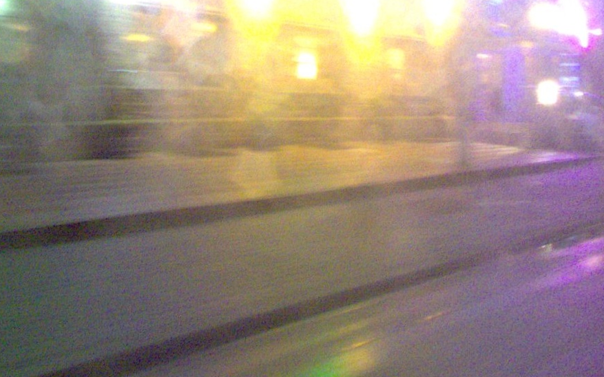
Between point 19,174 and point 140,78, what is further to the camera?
point 140,78

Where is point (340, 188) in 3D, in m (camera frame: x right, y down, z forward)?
(0.52, -0.01, 10.02)

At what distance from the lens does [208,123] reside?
13.4m

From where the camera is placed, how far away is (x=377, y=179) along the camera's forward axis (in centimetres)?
1093

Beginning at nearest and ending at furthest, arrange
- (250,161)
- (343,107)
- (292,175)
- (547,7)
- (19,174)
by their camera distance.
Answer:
1. (19,174)
2. (292,175)
3. (250,161)
4. (343,107)
5. (547,7)

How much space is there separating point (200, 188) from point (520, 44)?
1376cm

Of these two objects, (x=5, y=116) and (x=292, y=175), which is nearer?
(x=5, y=116)

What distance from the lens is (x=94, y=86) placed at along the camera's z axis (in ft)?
35.3

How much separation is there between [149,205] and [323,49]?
31.3ft

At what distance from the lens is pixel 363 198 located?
10.2 m

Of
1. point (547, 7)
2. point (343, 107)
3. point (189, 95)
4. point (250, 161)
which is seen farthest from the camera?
point (547, 7)

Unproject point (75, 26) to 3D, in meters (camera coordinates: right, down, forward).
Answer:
(-3.59, -2.47, 10.36)

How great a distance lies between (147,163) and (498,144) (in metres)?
10.5

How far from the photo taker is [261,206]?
873 cm

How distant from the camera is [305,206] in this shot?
29.9 feet

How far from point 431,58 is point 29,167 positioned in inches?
521

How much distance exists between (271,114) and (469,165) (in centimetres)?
383

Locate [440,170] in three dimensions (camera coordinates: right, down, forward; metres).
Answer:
(2.33, -0.33, 12.54)

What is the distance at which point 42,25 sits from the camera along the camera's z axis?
10245mm

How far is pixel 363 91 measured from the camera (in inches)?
686

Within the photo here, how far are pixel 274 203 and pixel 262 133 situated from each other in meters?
5.26

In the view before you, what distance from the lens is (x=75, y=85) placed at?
10.4 meters
